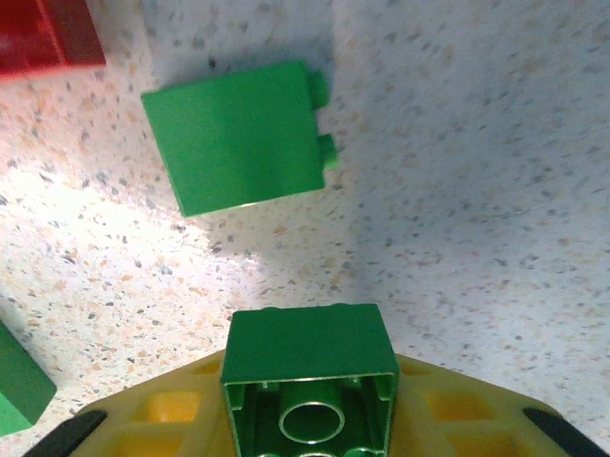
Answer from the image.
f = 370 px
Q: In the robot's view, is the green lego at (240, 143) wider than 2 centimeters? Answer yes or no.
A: yes
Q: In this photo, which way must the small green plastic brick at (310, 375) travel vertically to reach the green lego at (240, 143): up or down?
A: up
